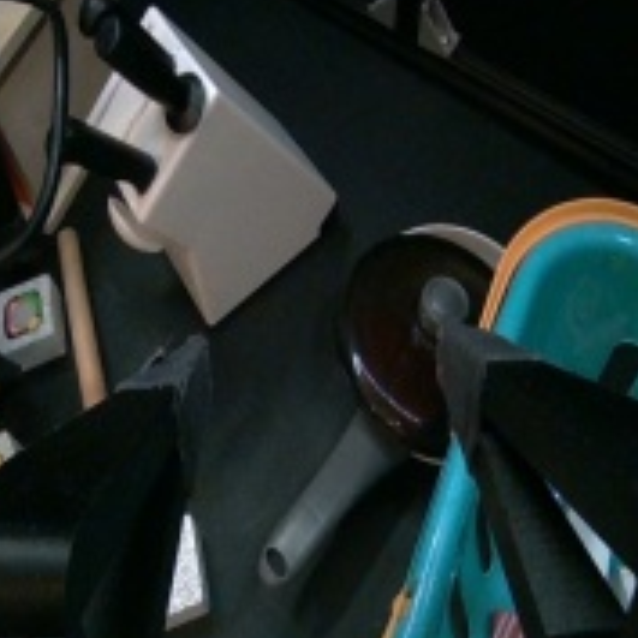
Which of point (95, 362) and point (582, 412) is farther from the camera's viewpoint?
point (95, 362)

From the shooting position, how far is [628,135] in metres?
0.404

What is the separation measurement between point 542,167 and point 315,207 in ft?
0.585

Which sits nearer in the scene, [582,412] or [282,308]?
[582,412]

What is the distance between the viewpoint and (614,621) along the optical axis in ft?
0.344

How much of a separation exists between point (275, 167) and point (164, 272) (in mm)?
132

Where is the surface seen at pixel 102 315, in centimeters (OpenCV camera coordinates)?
(-16.8, -0.2, 43.2)

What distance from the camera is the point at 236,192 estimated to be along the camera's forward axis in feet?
1.175

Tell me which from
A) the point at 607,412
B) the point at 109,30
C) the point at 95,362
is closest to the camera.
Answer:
the point at 607,412

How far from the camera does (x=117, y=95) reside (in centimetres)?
34.5

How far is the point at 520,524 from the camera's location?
11.5cm

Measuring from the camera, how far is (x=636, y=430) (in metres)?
0.089

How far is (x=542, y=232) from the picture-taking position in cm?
26.5

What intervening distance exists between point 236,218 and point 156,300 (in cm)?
10.5

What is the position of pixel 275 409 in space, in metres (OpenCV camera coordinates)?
(-0.030, 0.046, 0.391)

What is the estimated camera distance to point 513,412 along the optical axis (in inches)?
4.26

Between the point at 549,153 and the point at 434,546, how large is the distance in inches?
11.62
